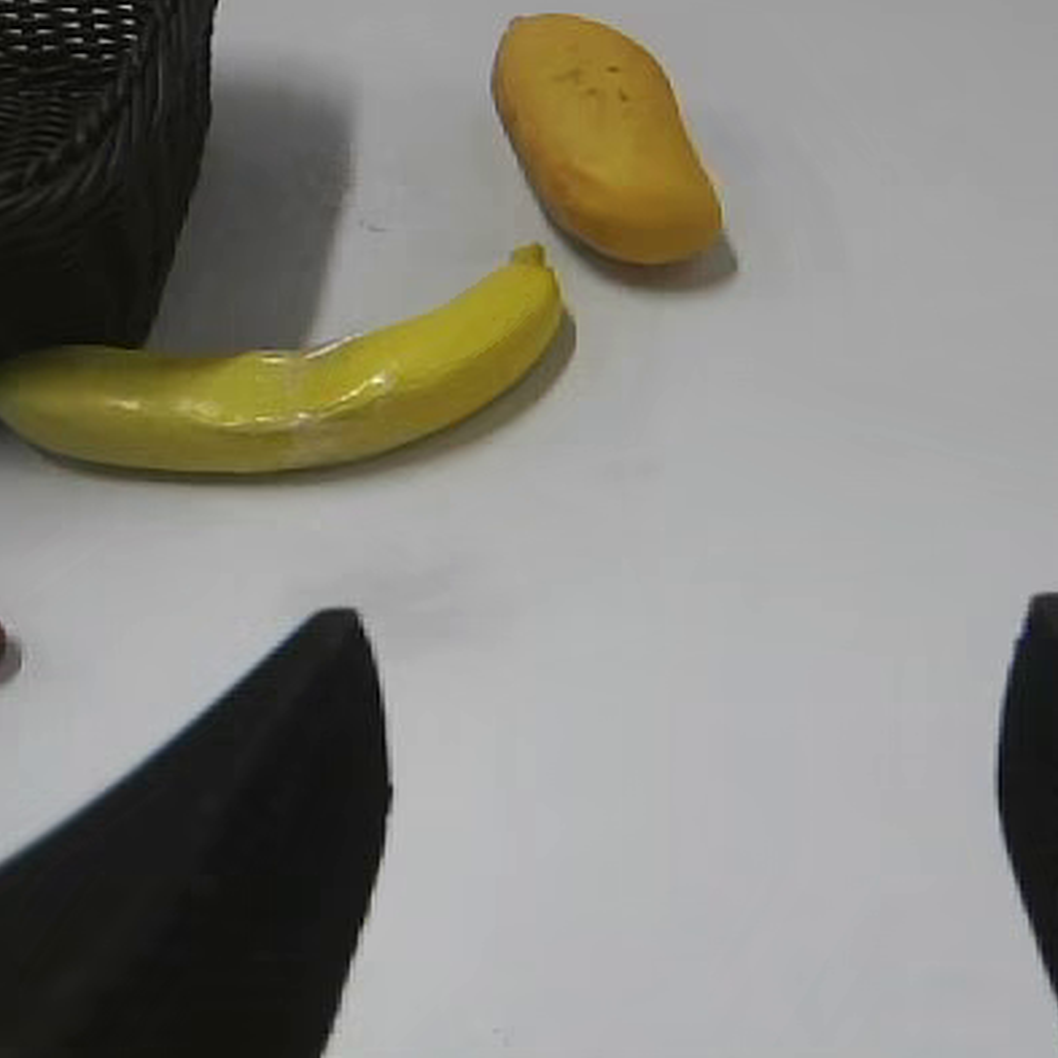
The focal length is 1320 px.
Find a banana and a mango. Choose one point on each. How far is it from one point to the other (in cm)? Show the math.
Banana: at (278, 380), depth ≈ 38.9 cm
Mango: at (604, 141), depth ≈ 44.1 cm
Gap across the image ≈ 12.3 cm
Depth gap = 44.1 - 38.9 = 5.2 cm
Distance = sqrt(gap across the image^2 + depth gap^2) = sqrt(12.3^2 + 5.2^2) = 13.4 cm
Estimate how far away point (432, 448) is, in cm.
41.1
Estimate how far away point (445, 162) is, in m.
0.496
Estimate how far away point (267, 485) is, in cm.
40.1
